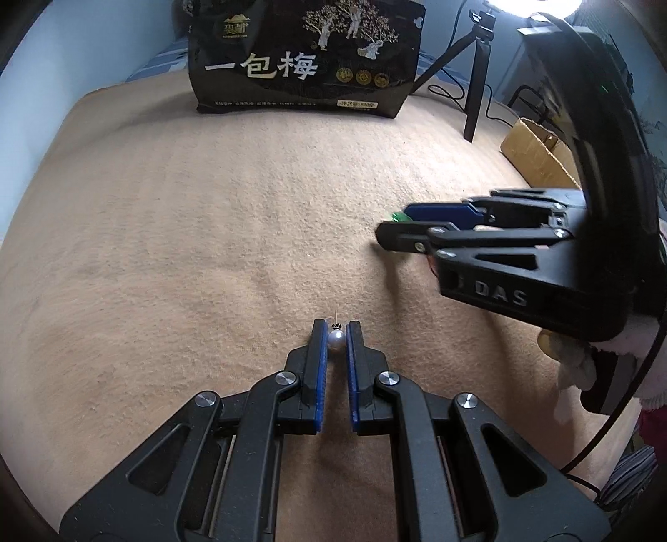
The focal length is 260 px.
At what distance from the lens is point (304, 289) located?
5.35 inches

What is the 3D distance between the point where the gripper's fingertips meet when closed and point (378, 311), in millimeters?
26

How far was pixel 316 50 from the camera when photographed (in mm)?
186

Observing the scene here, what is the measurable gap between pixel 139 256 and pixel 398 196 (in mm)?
185

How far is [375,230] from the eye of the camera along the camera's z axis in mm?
158

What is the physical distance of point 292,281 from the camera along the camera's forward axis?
5.39 inches

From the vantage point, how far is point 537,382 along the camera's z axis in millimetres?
127

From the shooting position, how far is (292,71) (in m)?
0.198

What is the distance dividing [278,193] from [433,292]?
0.120m

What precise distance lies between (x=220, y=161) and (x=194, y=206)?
0.048 m

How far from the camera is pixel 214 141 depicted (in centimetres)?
18.6

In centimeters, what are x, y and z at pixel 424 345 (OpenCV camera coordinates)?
(5.0, 4.5, 13.1)

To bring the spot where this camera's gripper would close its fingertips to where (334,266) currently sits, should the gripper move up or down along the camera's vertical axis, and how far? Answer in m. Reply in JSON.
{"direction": "up", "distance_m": 0.033}

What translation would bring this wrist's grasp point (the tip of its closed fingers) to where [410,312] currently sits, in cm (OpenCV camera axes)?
(4.4, -0.7, 1.0)

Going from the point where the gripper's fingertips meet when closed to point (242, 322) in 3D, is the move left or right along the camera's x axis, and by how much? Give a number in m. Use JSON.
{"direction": "left", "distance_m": 0.046}

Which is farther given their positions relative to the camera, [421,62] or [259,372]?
[421,62]

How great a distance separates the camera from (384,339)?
129 mm

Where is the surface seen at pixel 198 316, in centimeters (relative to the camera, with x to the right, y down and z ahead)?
(-7.0, 2.7, 11.6)

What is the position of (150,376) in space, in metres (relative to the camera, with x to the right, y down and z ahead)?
(-0.092, 0.056, 0.094)

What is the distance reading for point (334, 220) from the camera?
0.163 metres

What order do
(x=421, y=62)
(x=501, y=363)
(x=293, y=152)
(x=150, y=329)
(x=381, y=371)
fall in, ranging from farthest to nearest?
(x=421, y=62) → (x=293, y=152) → (x=501, y=363) → (x=150, y=329) → (x=381, y=371)

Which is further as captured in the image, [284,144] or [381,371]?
[284,144]

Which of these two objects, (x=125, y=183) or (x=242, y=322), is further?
(x=125, y=183)

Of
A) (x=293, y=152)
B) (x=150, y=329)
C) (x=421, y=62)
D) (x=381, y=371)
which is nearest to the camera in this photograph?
(x=381, y=371)

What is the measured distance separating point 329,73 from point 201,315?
0.242 meters

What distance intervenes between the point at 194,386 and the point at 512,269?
0.476ft

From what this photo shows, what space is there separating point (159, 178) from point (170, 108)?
136mm
